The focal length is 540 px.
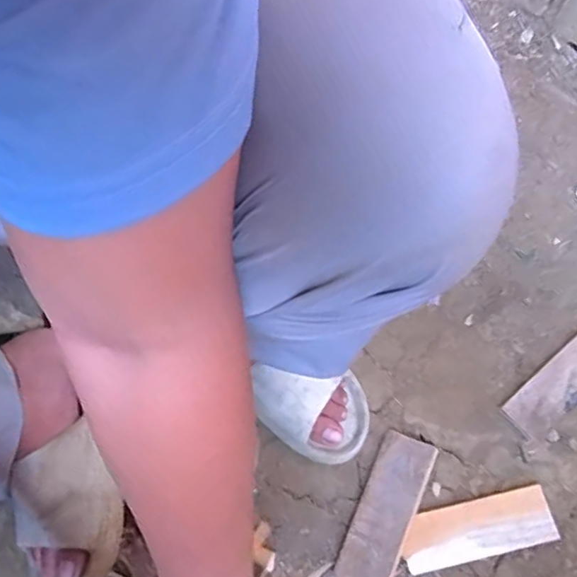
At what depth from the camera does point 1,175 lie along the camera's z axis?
0.180m

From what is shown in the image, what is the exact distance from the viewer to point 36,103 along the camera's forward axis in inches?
6.27

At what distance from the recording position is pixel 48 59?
0.152 metres

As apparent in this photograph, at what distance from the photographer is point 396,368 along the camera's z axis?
2.270 ft

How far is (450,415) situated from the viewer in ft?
2.203

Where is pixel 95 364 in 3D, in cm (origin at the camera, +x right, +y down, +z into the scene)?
(-9.2, 3.6, 25.8)

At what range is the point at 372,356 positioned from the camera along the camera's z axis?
0.694 metres

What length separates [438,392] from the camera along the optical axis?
2.241 ft

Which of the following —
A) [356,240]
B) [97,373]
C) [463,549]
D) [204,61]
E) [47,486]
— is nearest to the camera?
[204,61]

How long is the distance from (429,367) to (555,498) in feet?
0.693

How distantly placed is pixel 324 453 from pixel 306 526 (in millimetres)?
89

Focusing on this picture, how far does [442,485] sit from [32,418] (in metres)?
0.466

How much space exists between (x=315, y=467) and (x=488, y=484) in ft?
0.679

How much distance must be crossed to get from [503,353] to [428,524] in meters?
0.238

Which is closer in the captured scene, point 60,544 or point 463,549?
point 60,544

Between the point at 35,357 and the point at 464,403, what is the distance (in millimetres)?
508

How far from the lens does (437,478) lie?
25.42 inches

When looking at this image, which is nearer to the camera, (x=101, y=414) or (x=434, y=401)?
(x=101, y=414)

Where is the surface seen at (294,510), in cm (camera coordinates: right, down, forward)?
(0.7, 26.3, 63.7)

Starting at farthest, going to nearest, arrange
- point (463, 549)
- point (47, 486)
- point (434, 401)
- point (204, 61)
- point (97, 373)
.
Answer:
point (434, 401)
point (463, 549)
point (47, 486)
point (97, 373)
point (204, 61)

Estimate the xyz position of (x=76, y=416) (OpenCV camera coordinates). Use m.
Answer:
(-0.232, 0.141, 0.593)

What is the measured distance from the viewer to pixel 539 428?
66.0 cm

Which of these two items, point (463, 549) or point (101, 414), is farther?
point (463, 549)
